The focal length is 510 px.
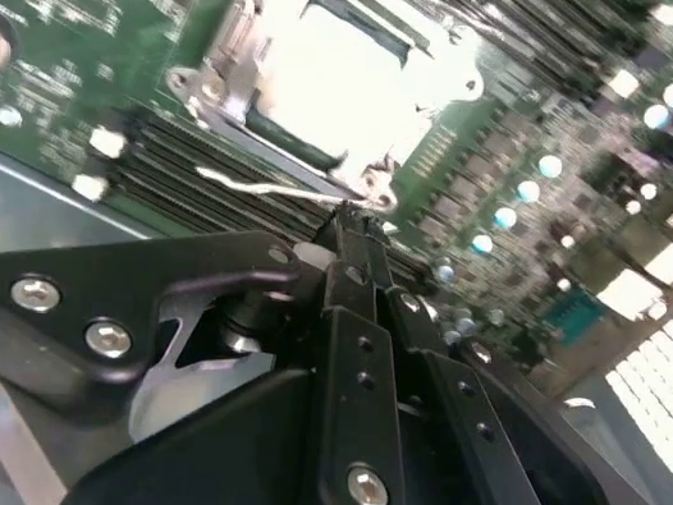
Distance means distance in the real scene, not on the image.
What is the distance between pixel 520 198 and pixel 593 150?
0.033 m

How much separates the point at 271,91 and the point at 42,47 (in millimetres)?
85

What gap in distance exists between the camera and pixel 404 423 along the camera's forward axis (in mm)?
88

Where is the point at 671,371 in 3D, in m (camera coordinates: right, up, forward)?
(0.129, -0.046, 0.198)

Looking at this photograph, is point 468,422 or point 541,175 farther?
point 541,175

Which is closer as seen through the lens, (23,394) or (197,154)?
(23,394)

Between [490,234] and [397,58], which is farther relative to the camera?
[490,234]

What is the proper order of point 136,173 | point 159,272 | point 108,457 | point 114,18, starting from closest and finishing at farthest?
point 108,457 < point 159,272 < point 114,18 < point 136,173

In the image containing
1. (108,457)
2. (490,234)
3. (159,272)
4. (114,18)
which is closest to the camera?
(108,457)

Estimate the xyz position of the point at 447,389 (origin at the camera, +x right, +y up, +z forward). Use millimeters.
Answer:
(20, -24, 90)

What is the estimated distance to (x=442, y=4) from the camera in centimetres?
18.0

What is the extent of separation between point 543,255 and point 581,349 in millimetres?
48

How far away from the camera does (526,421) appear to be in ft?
0.331

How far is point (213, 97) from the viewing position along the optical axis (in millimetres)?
188

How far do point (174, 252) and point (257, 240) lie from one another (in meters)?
0.022

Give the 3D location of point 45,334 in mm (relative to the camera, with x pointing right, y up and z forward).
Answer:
(-37, -11, 63)

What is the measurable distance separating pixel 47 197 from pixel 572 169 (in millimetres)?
214

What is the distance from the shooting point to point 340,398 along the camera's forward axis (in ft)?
0.246

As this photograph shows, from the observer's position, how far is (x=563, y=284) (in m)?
0.227

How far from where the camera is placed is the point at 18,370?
0.210 ft

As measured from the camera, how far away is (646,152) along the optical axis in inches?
8.31

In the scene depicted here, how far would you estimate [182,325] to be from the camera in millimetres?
92

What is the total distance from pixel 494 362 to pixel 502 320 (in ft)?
0.463
